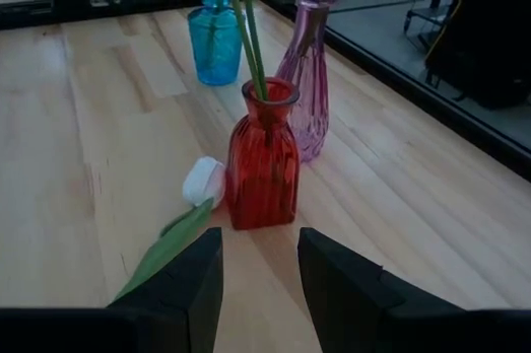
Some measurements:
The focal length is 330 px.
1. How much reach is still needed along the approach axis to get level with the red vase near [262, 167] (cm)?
12.7 centimeters in the pointing direction.
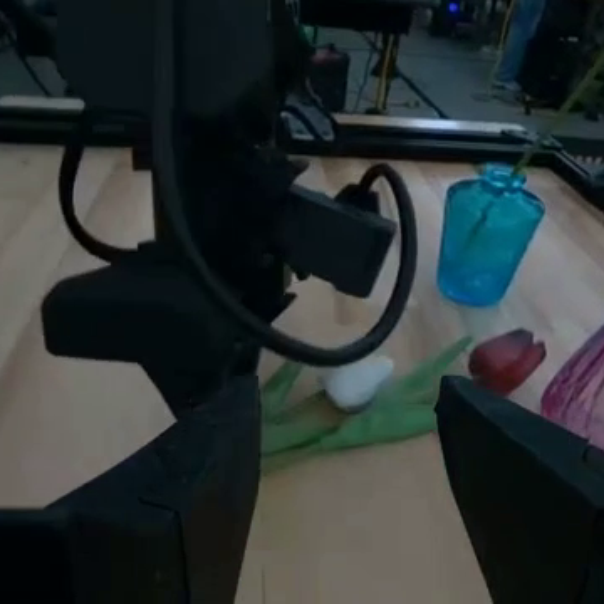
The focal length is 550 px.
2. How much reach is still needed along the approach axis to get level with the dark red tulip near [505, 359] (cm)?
19.3 centimeters in the pointing direction.
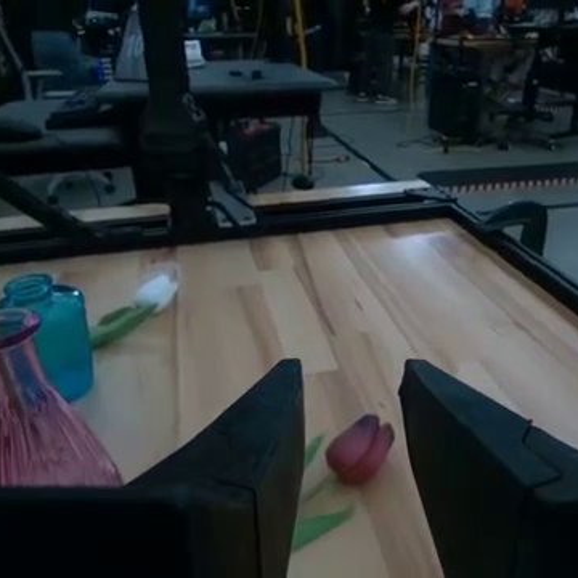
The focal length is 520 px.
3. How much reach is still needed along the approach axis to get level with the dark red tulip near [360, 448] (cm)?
17.7 centimeters in the pointing direction.
